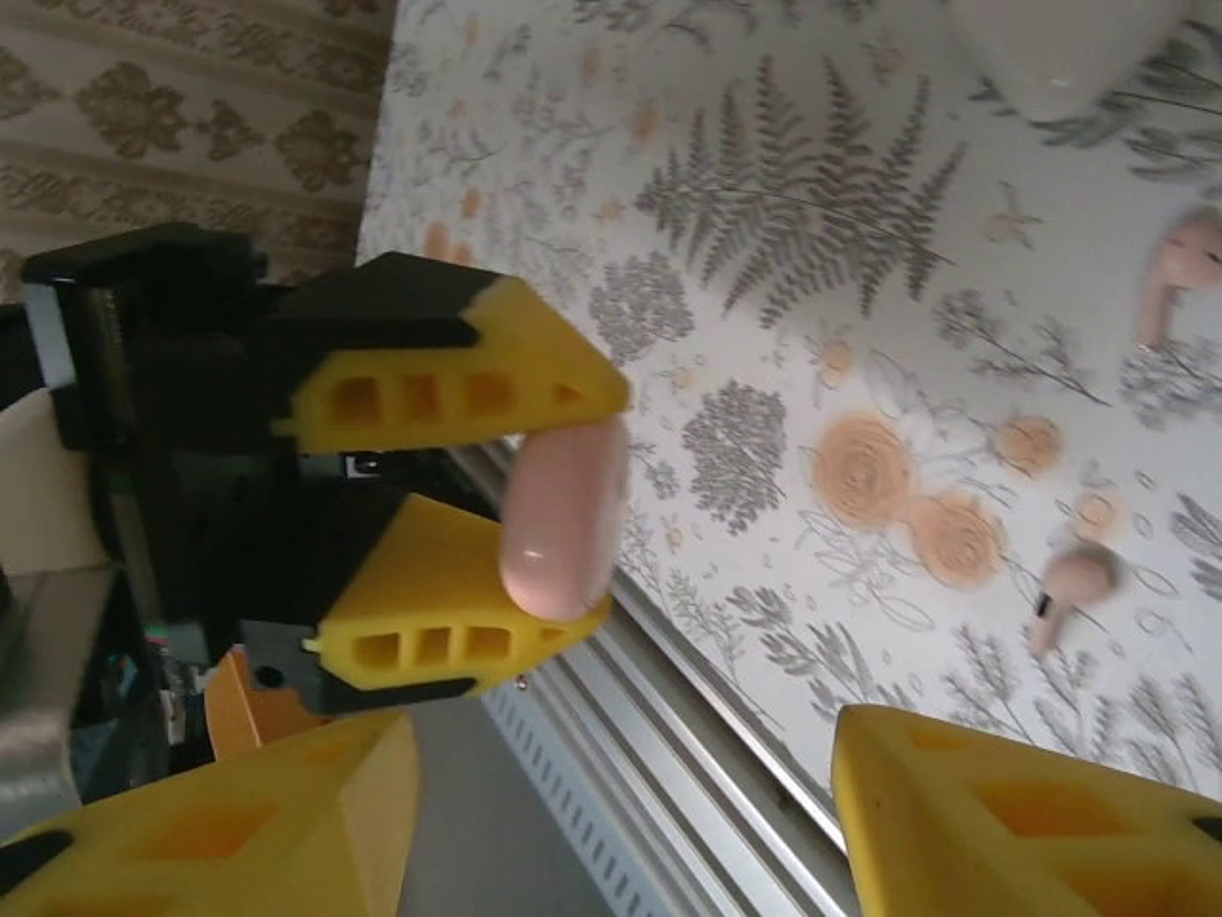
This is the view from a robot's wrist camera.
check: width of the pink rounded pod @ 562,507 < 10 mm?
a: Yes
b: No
b
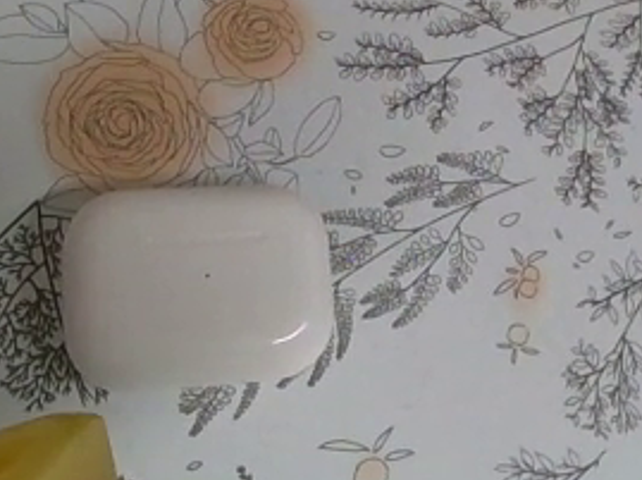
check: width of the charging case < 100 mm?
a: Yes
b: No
a
